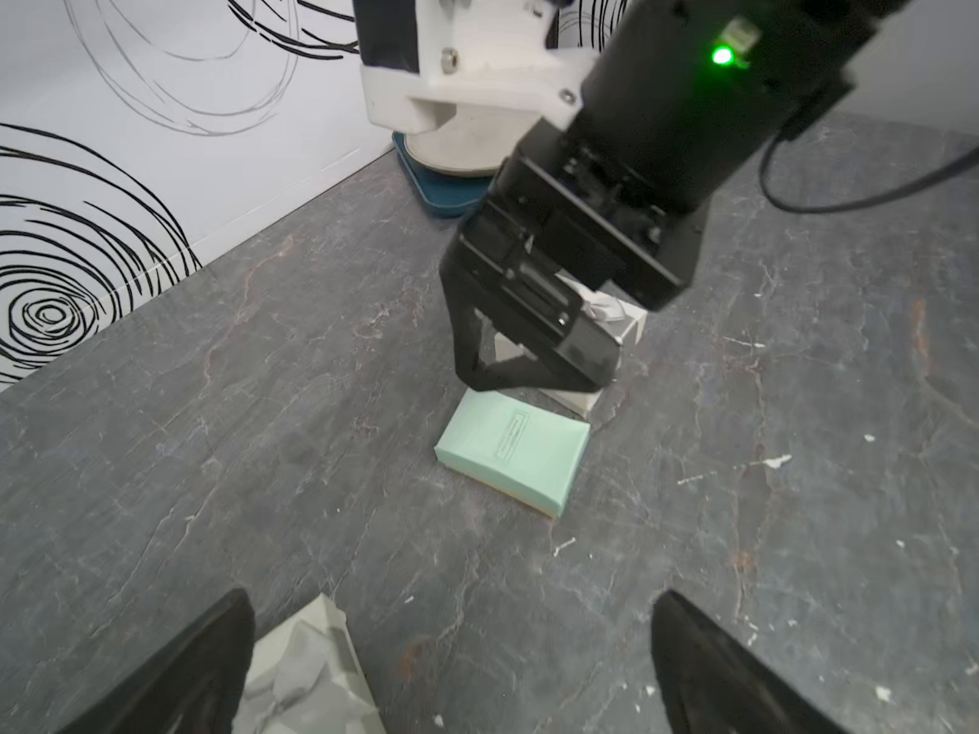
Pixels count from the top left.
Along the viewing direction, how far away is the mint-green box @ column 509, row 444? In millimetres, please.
244 millimetres
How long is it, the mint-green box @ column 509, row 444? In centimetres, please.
8.0 centimetres
